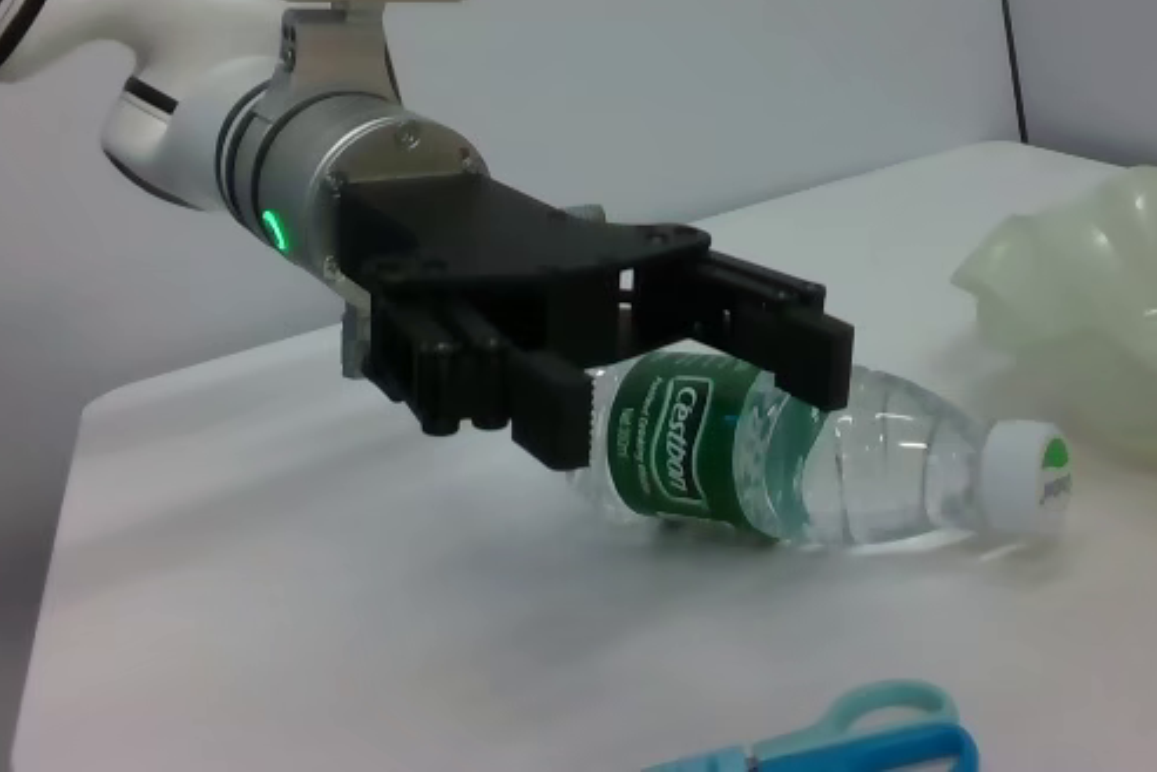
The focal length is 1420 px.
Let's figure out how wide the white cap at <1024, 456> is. Approx. 29mm.
